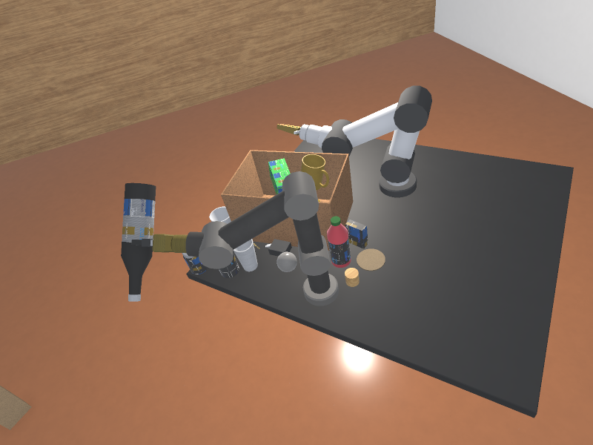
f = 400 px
Which is closer: pixel <327, 199>, the bottle seen at <339, 243>?
The bottle seen at <339, 243>
Which has the larger depth value, pixel <18, 420> or the cylinder seen at <351, 277>?
Pixel <18, 420>
Tell me the distance from the viewpoint to the box seen at <279, 247>.
1.39 metres
depth of the cup seen at <247, 256>
1.30 metres
